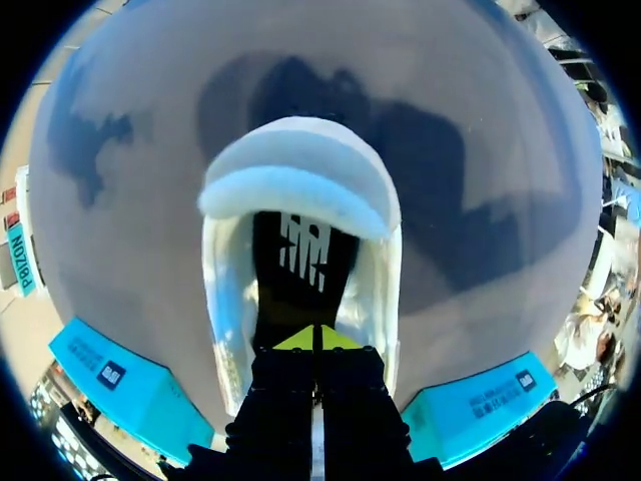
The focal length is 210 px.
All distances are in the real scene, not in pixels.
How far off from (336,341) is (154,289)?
212mm

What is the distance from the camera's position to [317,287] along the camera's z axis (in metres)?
0.127

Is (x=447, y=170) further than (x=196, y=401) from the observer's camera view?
No

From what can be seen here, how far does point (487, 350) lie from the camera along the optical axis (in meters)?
0.230

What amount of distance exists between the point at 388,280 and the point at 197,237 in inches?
6.20

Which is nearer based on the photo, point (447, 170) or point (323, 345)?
point (323, 345)

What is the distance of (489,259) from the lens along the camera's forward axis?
173 millimetres

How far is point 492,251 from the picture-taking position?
0.557 ft

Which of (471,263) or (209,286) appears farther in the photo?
(471,263)

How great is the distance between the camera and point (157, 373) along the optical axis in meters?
0.219

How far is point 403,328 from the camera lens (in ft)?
0.651

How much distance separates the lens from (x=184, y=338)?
8.14 inches

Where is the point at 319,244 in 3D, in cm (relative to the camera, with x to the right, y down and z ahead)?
(0.1, -0.1, 11.9)

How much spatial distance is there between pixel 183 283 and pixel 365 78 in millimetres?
242

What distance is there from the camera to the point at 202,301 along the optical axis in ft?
0.609

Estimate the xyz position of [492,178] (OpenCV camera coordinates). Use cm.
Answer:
(16.6, -6.4, 14.4)

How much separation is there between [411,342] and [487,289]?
111mm

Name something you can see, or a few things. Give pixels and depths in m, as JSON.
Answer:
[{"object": "thin insole", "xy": [285, 291], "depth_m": 0.130}]
